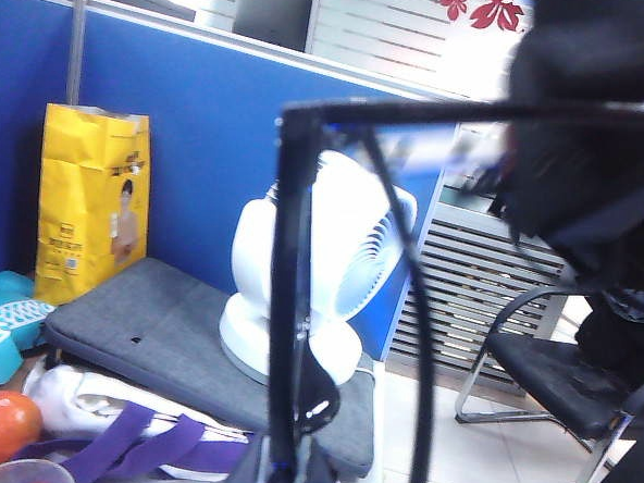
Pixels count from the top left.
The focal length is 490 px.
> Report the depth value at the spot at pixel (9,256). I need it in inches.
Depth: 28.3 inches.
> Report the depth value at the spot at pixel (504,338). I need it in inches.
Depth: 60.3 inches.
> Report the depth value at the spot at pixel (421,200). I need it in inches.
Depth: 28.6 inches.
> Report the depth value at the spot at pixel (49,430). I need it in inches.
Depth: 19.8 inches.
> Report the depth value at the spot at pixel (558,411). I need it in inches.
Depth: 49.3 inches.
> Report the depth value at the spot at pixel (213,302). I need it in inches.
Depth: 29.4 inches.
